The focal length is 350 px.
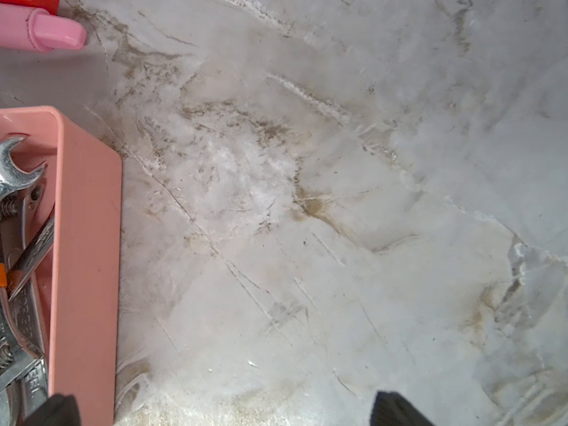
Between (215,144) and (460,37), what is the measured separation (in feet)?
0.596

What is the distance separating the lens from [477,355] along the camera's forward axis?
0.250 m

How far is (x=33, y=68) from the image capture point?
28.0 cm

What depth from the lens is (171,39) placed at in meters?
0.272

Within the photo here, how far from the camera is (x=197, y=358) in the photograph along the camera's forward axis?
0.261 metres

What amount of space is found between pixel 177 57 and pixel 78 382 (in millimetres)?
235

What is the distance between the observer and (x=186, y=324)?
26.3 centimetres

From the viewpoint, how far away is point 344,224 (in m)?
0.259

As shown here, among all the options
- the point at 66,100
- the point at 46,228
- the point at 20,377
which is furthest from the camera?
the point at 66,100

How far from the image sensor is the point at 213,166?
26.6cm

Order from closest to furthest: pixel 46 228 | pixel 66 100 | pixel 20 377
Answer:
pixel 20 377 → pixel 46 228 → pixel 66 100

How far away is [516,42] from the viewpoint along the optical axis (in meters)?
0.256

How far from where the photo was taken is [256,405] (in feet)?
0.843

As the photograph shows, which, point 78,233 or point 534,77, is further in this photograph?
point 534,77

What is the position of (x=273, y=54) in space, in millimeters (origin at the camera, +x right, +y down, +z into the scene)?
(-10, -112, 266)

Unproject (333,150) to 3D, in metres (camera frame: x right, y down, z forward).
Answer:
(0.033, -0.042, 0.261)

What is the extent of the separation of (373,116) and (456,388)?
7.01 inches

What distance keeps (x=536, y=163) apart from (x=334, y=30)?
0.157m

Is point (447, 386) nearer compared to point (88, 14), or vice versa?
point (447, 386)

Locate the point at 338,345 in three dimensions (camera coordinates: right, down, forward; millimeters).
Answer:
(36, 87, 255)

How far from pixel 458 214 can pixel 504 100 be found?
0.246ft

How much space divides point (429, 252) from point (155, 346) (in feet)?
0.696

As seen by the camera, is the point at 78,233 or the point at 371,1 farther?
the point at 371,1
